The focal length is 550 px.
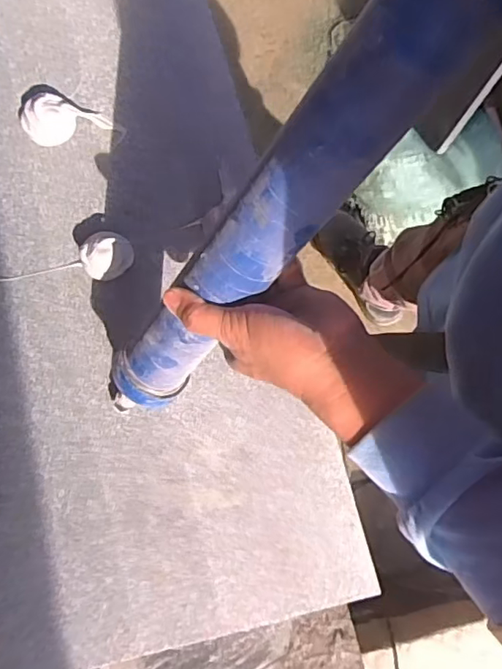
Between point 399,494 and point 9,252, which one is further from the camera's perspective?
point 9,252

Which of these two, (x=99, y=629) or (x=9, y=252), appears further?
(x=9, y=252)

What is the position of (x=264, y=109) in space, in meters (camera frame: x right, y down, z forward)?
(0.033, -0.592, 1.427)

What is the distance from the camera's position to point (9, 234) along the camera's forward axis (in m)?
0.539

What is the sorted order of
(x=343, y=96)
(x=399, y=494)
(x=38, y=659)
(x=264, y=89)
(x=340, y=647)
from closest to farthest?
1. (x=343, y=96)
2. (x=399, y=494)
3. (x=38, y=659)
4. (x=340, y=647)
5. (x=264, y=89)

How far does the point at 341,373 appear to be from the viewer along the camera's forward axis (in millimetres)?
333

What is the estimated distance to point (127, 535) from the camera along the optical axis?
19.65 inches

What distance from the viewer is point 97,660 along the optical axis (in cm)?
48.2

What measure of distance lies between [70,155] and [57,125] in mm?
31

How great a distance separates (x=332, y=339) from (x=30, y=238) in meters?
0.350

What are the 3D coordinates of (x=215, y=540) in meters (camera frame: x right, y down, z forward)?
(-0.033, 0.187, 0.501)

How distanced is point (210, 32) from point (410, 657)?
104.9cm

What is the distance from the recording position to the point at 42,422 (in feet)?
1.677

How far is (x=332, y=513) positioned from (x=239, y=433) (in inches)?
4.33

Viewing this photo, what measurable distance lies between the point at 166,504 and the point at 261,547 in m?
0.094

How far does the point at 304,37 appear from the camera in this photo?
1.446m

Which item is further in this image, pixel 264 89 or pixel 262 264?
pixel 264 89

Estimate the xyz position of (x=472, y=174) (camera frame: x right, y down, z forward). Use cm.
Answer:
(48.6, -35.7, 123.6)

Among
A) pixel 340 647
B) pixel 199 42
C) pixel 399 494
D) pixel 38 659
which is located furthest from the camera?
pixel 199 42

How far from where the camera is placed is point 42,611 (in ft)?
1.602

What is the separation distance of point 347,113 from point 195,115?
34.7cm

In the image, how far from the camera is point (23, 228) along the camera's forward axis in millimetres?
540

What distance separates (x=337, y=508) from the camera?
1.663 ft
